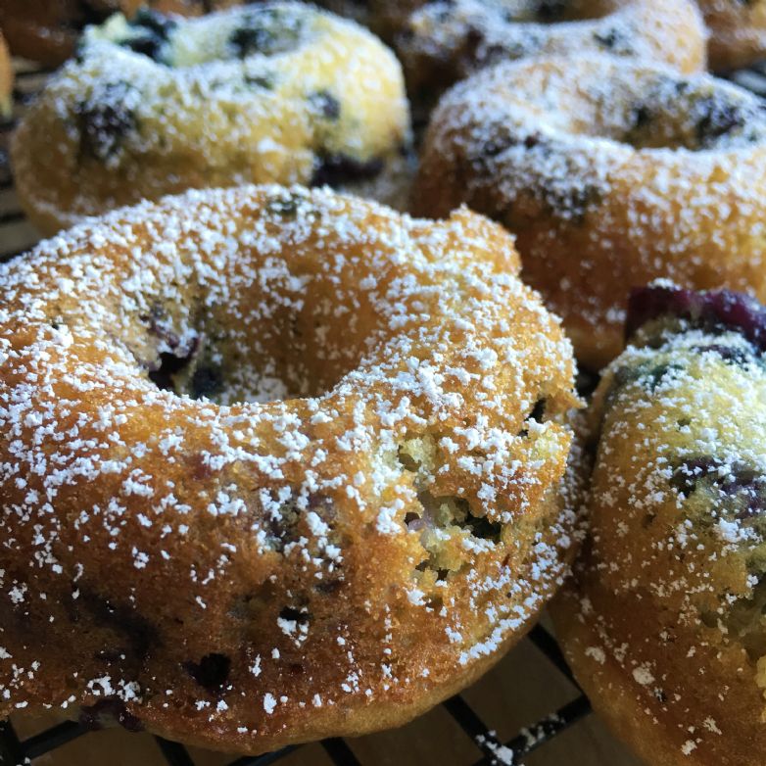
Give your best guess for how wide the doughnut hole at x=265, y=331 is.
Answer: 28 mm
